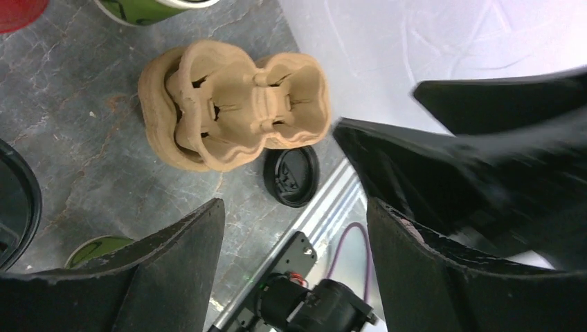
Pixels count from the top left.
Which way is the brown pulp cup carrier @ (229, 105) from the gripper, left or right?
Left.
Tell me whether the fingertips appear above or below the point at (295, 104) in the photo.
Below.
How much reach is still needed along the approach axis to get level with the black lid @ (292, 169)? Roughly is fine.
About 19 centimetres.
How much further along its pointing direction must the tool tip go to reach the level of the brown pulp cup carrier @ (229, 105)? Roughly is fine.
About 15 centimetres.
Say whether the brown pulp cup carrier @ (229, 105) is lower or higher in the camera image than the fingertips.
Higher.
